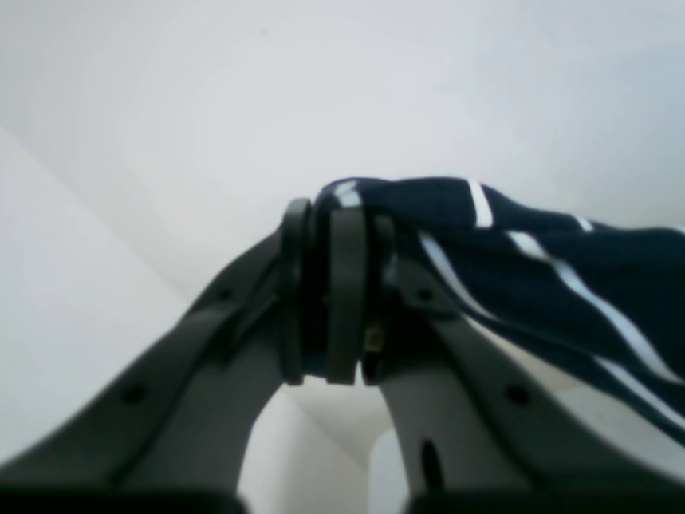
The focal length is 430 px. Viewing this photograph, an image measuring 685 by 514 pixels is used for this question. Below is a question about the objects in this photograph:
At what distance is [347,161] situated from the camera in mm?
558

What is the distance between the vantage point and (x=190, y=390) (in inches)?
2.53

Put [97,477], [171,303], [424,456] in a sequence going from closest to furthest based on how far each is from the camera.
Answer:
1. [97,477]
2. [424,456]
3. [171,303]

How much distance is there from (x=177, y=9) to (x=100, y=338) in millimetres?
428

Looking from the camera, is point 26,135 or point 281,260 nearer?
point 281,260

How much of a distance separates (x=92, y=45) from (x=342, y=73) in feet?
1.004

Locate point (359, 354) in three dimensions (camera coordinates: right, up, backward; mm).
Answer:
(4, -22, -100)

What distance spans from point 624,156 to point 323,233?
1.814 feet

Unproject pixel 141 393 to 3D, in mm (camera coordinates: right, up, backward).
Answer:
(-29, -20, -63)

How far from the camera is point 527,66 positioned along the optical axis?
47.8 cm

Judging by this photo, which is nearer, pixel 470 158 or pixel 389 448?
pixel 470 158

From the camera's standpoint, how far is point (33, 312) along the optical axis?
52.9 cm

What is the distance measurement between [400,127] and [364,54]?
0.307ft

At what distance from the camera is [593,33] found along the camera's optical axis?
45.5 cm

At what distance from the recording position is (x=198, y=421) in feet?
0.219

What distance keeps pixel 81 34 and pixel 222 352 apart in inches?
23.37

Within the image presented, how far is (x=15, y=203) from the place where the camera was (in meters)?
0.557

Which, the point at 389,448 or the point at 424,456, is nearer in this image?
the point at 424,456

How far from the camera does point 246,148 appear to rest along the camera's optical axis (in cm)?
56.3

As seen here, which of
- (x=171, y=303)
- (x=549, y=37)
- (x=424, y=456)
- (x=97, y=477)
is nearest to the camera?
(x=97, y=477)

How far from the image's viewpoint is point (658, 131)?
50.4cm

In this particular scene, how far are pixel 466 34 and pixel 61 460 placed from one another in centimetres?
51.9

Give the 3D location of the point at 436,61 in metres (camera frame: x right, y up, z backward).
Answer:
(0.104, 0.217, -0.483)
